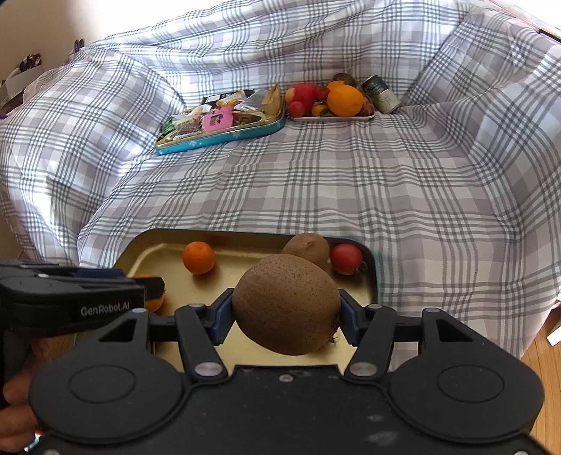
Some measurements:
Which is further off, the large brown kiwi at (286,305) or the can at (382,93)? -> The can.
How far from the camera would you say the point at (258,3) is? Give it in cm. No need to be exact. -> 43 cm.
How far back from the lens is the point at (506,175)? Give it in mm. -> 257 mm.
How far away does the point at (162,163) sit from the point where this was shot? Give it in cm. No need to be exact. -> 52 cm.
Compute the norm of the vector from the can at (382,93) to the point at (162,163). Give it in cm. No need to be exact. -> 51 cm.
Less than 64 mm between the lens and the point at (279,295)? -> Nope.
